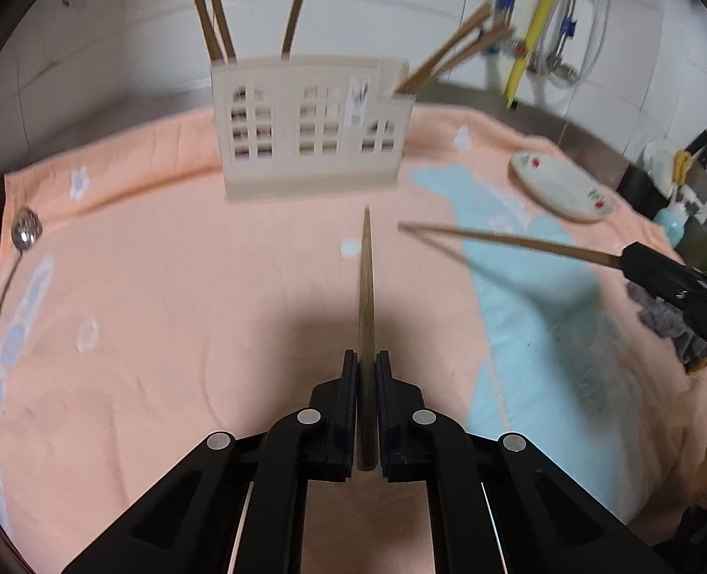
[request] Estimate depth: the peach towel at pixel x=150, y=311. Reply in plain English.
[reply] Relative to the camera, the peach towel at pixel x=150, y=311 sits at a depth of 17.7cm.
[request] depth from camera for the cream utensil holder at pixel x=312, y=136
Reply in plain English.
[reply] The camera is separated from the cream utensil holder at pixel x=312, y=136 by 24.0cm.
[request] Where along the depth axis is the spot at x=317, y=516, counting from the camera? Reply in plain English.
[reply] Seen from the camera, the spot at x=317, y=516 lies at a depth of 11.0cm.
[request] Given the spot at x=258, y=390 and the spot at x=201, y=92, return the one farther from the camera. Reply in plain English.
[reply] When the spot at x=258, y=390 and the spot at x=201, y=92 are compared by camera distance, the farther is the spot at x=201, y=92.
